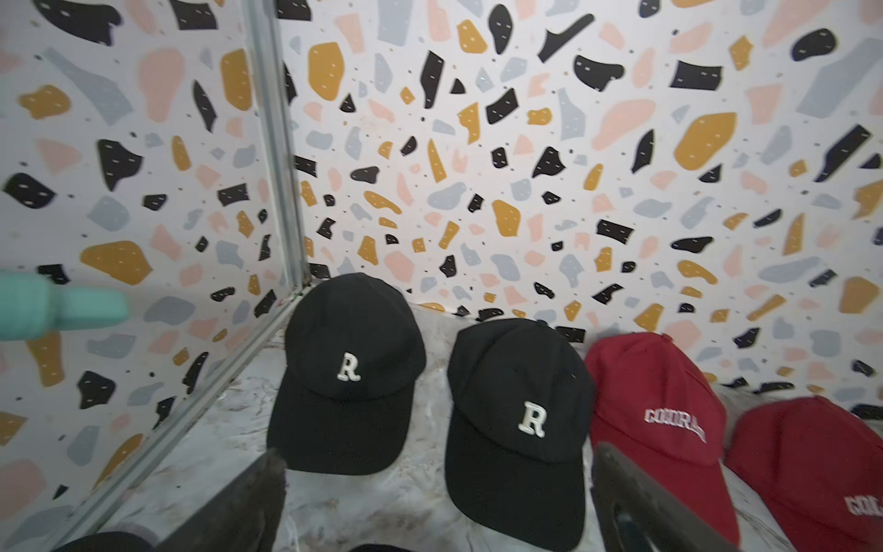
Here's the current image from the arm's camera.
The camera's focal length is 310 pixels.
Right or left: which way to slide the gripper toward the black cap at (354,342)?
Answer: Left.
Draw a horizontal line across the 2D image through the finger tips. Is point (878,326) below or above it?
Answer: Above.
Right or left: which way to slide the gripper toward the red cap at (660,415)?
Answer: Right.
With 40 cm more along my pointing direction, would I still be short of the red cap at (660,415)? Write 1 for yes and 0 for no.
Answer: 0
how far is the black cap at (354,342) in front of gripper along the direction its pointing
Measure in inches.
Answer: 9.5 in.
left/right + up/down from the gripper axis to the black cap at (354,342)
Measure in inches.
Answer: Left: 3.9 in, down: 5.3 in.
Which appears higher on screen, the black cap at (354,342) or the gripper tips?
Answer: The black cap at (354,342).
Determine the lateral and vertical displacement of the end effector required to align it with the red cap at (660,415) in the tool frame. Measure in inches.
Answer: Right: 10.7 in, down: 8.2 in.
